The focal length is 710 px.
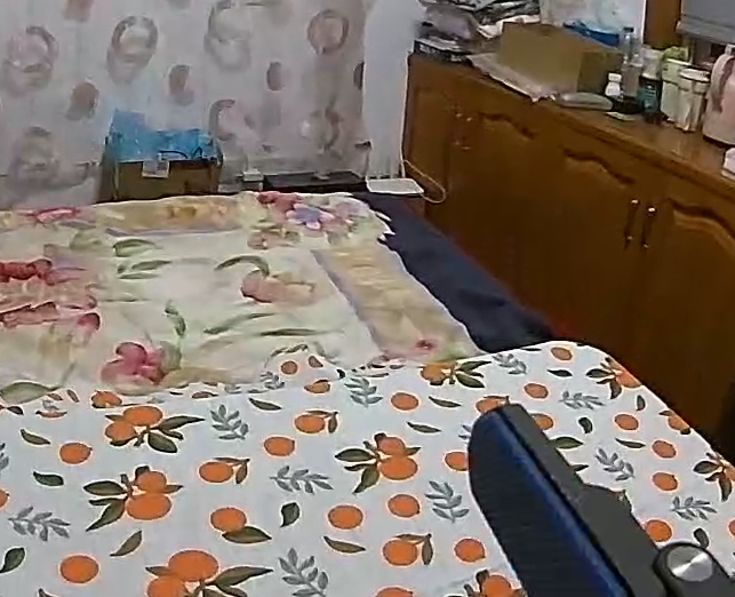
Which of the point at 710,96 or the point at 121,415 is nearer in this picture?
the point at 121,415

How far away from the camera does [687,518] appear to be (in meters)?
0.460

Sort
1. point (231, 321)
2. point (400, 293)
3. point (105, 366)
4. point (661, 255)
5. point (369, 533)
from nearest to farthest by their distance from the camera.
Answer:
point (369, 533)
point (105, 366)
point (231, 321)
point (400, 293)
point (661, 255)

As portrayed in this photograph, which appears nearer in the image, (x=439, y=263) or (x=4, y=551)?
(x=4, y=551)

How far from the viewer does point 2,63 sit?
1.844 metres

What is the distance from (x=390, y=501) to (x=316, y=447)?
0.068m

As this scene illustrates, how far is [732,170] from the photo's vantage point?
1448mm

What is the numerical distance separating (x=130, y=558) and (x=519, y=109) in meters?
1.820

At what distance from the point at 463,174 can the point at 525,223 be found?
0.344 m

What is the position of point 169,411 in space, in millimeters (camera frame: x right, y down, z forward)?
(-137, 81, 487)

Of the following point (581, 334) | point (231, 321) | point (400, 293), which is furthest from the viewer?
point (581, 334)

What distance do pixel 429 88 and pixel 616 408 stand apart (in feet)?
6.441

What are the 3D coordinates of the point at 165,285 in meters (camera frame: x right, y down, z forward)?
(-0.344, -0.021, 1.180)

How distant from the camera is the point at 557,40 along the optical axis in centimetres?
189.5

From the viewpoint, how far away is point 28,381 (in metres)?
0.882

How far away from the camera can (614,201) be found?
66.61 inches

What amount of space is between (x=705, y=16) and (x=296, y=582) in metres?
2.017

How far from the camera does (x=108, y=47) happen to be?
196.5 centimetres

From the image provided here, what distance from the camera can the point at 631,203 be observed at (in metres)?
1.641

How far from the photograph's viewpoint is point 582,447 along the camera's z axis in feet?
1.679

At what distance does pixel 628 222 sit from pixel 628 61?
22.86 inches

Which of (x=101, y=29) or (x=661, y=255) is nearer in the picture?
(x=661, y=255)

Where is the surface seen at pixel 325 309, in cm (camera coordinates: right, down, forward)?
(-7.0, 1.8, 117.7)
